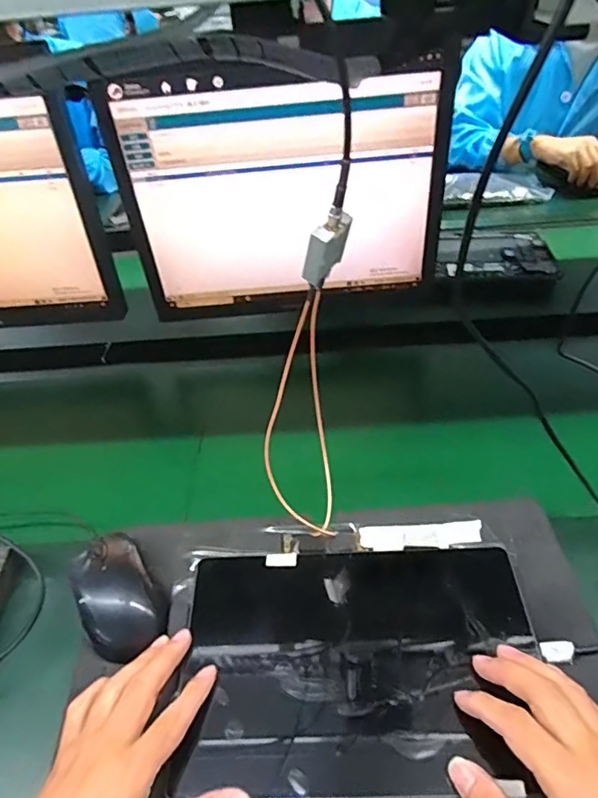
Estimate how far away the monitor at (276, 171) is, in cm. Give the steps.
Endpoints: (95, 103), (452, 103)
Real span ≈ 42.8 cm
Span in pixels = 452 − 95 = 357 px
Focal length ≈ 530 px
Distance = focal length × real span ÷ span in pixels = 530 × 42.8 ÷ 357 = 63.5 cm
